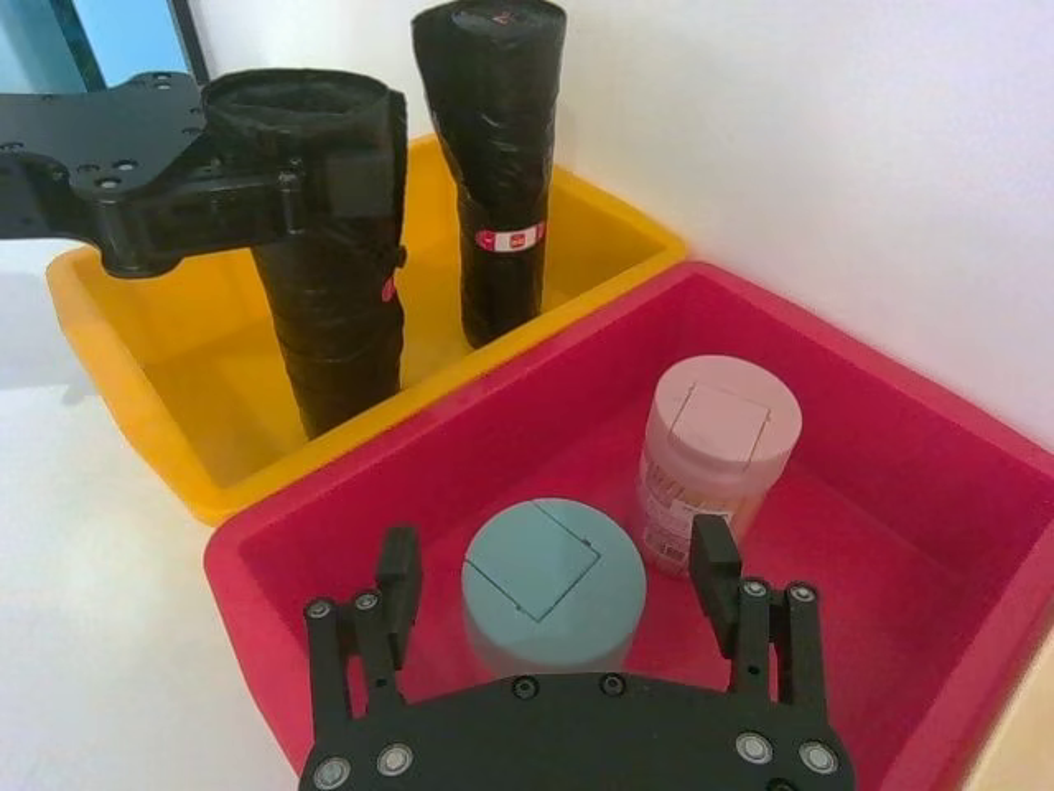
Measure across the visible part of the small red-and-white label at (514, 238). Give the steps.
True span ≈ 3.1 cm
Opposite edges: (478, 244), (543, 235)
Apparent span = √((543 − 478)² + (244 − 235)²) = 66 px
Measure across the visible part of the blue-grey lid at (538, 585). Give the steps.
True span ≈ 4.6 cm
Opposite edges: (463, 585), (644, 585)
Apparent span = 644 − 463 = 181 px
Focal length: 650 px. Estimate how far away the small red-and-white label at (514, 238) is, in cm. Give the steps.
Depth = focal length × true span ÷ apparent span = 650 × 3.1 ÷ 66 = 30.5 cm
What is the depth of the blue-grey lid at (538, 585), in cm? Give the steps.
Depth = focal length × true span ÷ apparent span = 650 × 4.6 ÷ 181 = 16.5 cm
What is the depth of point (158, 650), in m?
0.244
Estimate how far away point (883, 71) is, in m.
0.221
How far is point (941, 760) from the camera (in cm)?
15.3
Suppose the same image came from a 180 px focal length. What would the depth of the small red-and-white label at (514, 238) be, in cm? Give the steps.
Depth = focal length × true span ÷ apparent span = 180 × 3.1 ÷ 66 = 8.5 cm
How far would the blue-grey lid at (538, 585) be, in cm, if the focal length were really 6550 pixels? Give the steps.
Depth = focal length × true span ÷ apparent span = 6550 × 4.6 ÷ 181 = 166.5 cm
